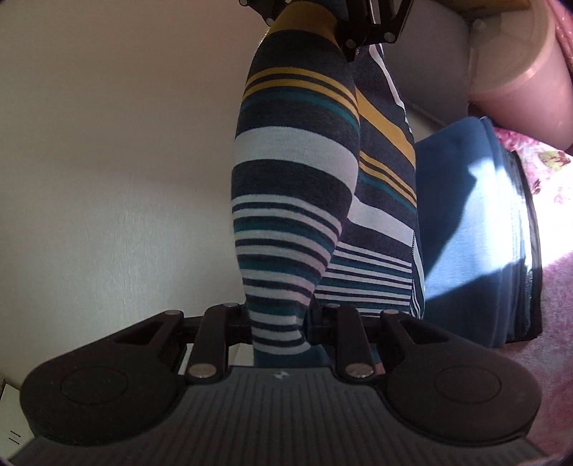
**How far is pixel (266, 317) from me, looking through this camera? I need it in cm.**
Around 9.6 centimeters.

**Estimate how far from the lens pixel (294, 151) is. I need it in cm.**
It's about 9.2 centimeters away.

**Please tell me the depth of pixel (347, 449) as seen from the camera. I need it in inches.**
Depth: 1.5 inches.

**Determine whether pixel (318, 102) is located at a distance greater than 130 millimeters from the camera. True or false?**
false

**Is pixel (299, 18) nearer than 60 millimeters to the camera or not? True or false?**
false

